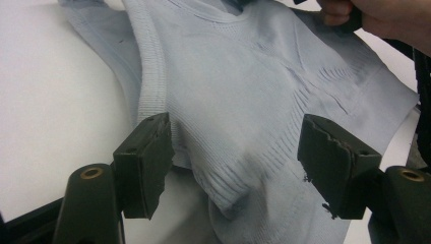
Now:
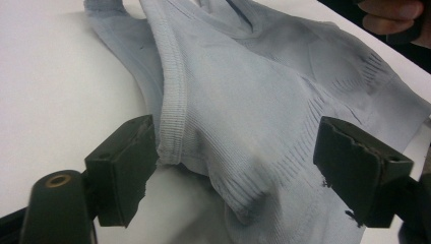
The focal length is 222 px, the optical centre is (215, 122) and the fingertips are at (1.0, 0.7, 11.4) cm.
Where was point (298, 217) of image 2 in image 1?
[283, 208]
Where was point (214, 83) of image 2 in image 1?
[196, 75]
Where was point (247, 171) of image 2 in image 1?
[230, 163]
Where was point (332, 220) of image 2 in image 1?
[318, 210]
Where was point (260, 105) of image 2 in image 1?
[245, 97]
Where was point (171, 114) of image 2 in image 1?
[149, 105]
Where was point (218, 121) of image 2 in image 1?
[199, 112]
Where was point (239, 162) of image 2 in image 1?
[221, 154]
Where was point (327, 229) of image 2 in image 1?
[314, 220]
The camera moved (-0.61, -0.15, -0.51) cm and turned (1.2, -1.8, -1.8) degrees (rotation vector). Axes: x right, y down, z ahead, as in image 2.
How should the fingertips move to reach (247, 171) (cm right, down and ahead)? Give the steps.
In image 1: (230, 163)
Lens distortion: small
Without the rotation = (230, 163) rotated by (-1.2, 1.8, 1.8) degrees = (236, 169)
Parallax in x = 236 − 247 = -11 px
Pixels from centre = 236 − 215 = 21 px
Depth = (focal length × move right − pixels from centre × move ahead) ÷ parallax = (222 × (-0.61) − 21 × (-0.51)) ÷ (-11) = (-135.42 − (-10.71)) ÷ (-11) = -124.71 ÷ (-11) = 11.3 cm
Right of the camera = (x − centre x) × depth ÷ focal length = (247 − 215) × 11.3 ÷ 222 = 1.6 cm
Down from the camera = (y − centre y) × depth ÷ focal length = (171 − 122) × 11.3 ÷ 222 = 2.5 cm
From the fingertips = (right, down, depth) − fingertips = (1.6, 2.5, 11.3) − (1.0, 0.7, 11.4) = (0.6, 1.8, -0.1) cm
Between the fingers? maybe
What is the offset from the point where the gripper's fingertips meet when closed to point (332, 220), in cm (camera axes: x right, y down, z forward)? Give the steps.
In image 1: (318, 210)
Lens distortion: small
Without the rotation = (318, 210) rotated by (-1.2, 1.8, 1.8) degrees = (325, 220)
Parallax in x = 325 − 332 = -7 px, too small to triangulate
Estimated depth ≈ 14.1 cm
Right of the camera ≈ 7.6 cm
Down from the camera ≈ 6.3 cm
From the fingertips = (right, down, depth) − fingertips = (7.6, 6.3, 14.1) − (1.0, 0.7, 11.4) = (6.6, 5.6, 2.7) cm
Between the fingers? no
